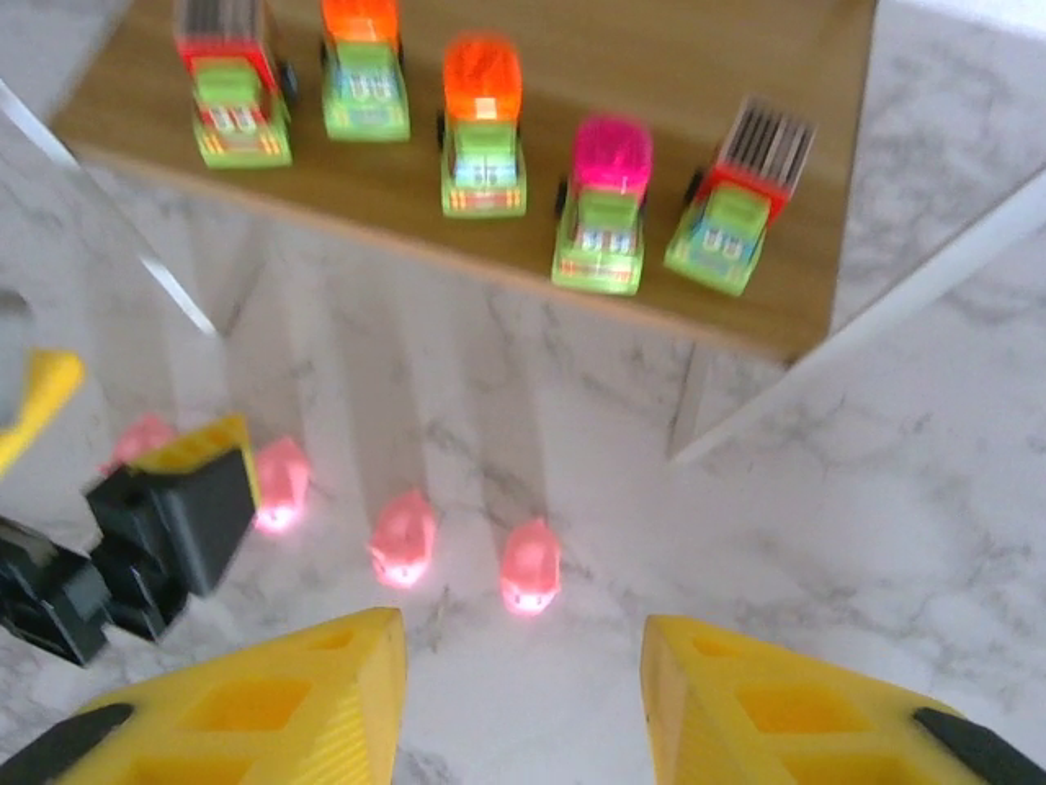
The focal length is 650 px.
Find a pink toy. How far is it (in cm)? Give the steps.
Location: (528, 568)
Edge pixels: (530, 522), (530, 615)
Span in pixels = 615 − 522 = 93 px
True span ≈ 4.8 cm
Distance from the camera = focal length × true span / span in pixels = 650 × 4.8 / 93 = 33.5 cm
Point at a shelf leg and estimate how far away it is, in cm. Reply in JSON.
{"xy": [1015, 219], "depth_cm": 13.3}
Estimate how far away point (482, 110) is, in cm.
20.5
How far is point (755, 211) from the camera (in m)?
0.20
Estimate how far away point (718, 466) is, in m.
0.38
